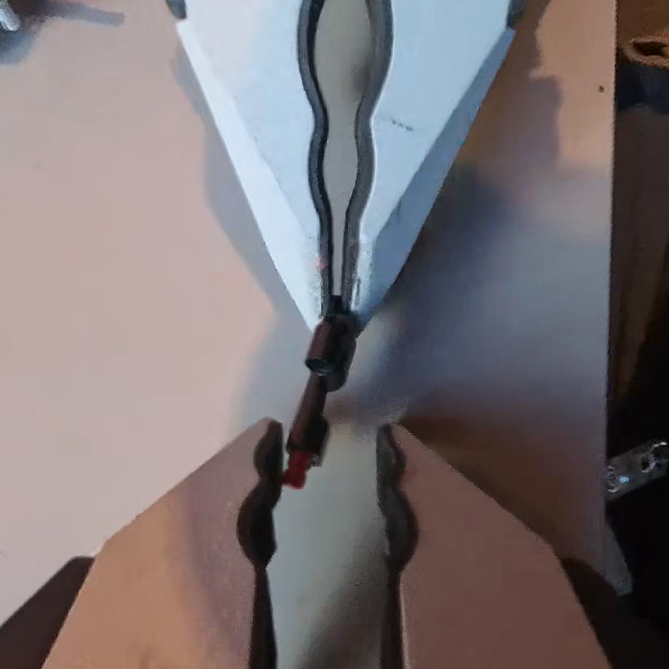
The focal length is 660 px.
What's the front-to-back distance from the spot at (42,485) to the spot at (59,99), relative to the camera in centimeters?
Answer:
5.2
